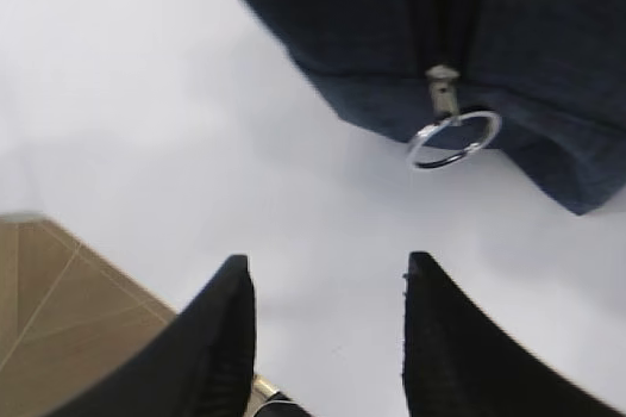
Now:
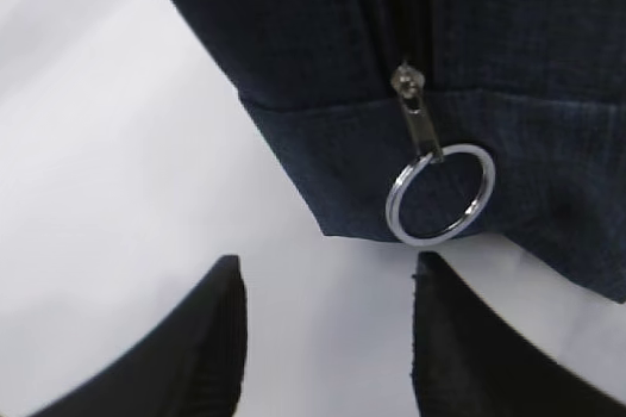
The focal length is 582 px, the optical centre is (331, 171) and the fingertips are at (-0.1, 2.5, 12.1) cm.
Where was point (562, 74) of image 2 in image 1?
[572, 101]
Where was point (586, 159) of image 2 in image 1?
[577, 149]
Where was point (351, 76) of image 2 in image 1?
[392, 63]
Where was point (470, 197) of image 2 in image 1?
[474, 137]
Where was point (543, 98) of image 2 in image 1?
[553, 108]
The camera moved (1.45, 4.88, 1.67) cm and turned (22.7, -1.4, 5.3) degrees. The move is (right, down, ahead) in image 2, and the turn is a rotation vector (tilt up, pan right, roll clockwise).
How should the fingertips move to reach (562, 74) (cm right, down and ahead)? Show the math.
In image 1: (572, 101)
Lens distortion: small
Corrected for the turn = (572, 101) rotated by (-22.7, 1.4, -5.3) degrees = (598, 312)
Disparity in y = 312 - 74 = 238 px
Pixels from centre = 312 - 171 = 141 px
Depth = (focal length * move down - pixels from centre * move ahead) / disparity = (582 * 4.88 - 141 * 1.67) / 238 = (2840.16 - 235.47) / 238 = 2604.69 / 238 = 10.9 cm
Right of the camera = (x - centre x) * depth / focal length = (562 - 331) * 10.9 / 582 = 4.3 cm
Down from the camera = (y - centre y) * depth / focal length = (74 - 171) * 10.9 / 582 = -1.8 cm
Offset = (right, down, depth) - fingertips = (4.3, -1.8, 10.9) - (-0.1, 2.5, 12.1) = (4.4, -4.3, -1.2) cm
Is that point where the fingertips would close? no
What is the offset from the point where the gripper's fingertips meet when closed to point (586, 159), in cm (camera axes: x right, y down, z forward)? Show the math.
In image 1: (577, 149)
Lens distortion: small
Corrected for the turn = (577, 149) rotated by (-22.7, 1.4, -5.3) degrees = (617, 364)
Disparity in y = 364 - 159 = 205 px
Pixels from centre = 364 - 171 = 193 px
Depth = (focal length * move down - pixels from centre * move ahead) / disparity = (582 * 4.88 - 193 * 1.67) / 205 = (2840.16 - 322.31) / 205 = 2517.85 / 205 = 12.3 cm
Right of the camera = (x - centre x) * depth / focal length = (586 - 331) * 12.3 / 582 = 5.4 cm
Down from the camera = (y - centre y) * depth / focal length = (159 - 171) * 12.3 / 582 = -0.3 cm
Offset = (right, down, depth) - fingertips = (5.4, -0.3, 12.3) - (-0.1, 2.5, 12.1) = (5.5, -2.8, 0.2) cm
Is that point where the fingertips would close? no
